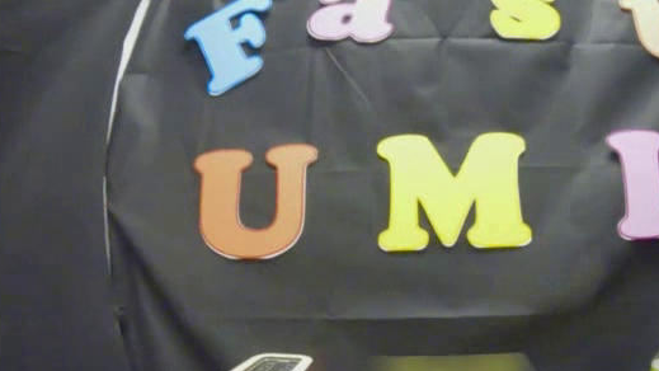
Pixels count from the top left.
How far off is pixel <146, 280> from whoever took this picture?
=> around 1081 millimeters
Pixel <358, 112> is how far from the camera?
=> around 1118 millimeters
Can you tell how far pixel <94, 303> is from the camera?
=> around 984 millimeters
